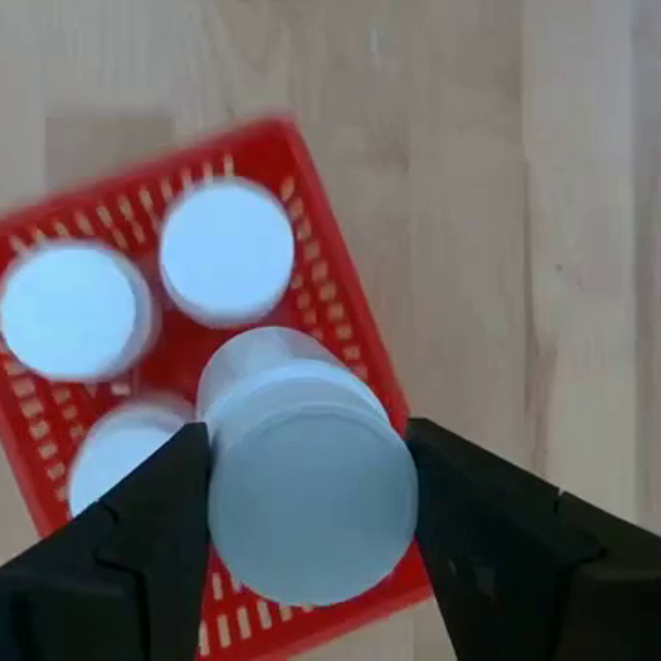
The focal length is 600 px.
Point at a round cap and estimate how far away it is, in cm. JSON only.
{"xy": [228, 241], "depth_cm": 17.3}
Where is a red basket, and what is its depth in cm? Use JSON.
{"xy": [44, 412], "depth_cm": 18.7}
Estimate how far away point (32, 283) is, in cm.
17.0
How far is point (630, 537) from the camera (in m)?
0.064
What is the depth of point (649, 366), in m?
0.258
